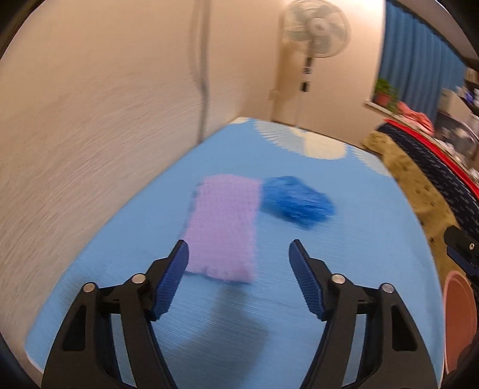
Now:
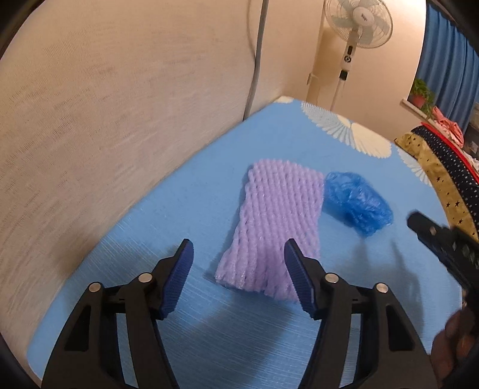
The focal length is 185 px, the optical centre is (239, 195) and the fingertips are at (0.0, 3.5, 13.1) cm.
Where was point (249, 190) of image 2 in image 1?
[198, 201]
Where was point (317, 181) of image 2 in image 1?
[255, 187]
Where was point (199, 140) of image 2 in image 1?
[155, 167]
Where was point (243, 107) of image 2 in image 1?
[196, 133]
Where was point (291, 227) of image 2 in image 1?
[232, 227]
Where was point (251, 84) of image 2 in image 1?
[202, 112]
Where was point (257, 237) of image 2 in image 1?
[202, 236]
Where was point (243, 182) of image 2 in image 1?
[193, 196]
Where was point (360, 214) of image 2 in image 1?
[298, 209]
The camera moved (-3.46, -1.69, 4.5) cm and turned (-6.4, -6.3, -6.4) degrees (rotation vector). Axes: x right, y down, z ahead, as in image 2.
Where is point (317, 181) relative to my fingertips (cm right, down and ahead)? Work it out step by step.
Match in image 1: (255, 187)
Lens distortion: too large to triangulate
Depth by eye ~ 18.7 cm
Right of the camera ~ 8.4 cm
Down from the camera ~ -1.5 cm
Offset = (right, down, depth) - fingertips = (8.4, -1.5, 18.7) - (0.0, 3.5, 13.1) = (8.4, -5.0, 5.6) cm
Between the fingers? no
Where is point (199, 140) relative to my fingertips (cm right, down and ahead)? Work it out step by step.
Match in image 1: (155, 167)
Lens distortion: too large to triangulate
Depth by eye ~ 20.0 cm
Right of the camera ~ -4.6 cm
Down from the camera ~ -6.3 cm
Offset = (right, down, depth) - fingertips = (-4.6, -6.3, 20.0) - (0.0, 3.5, 13.1) = (-4.6, -9.8, 6.9) cm
Between the fingers? no
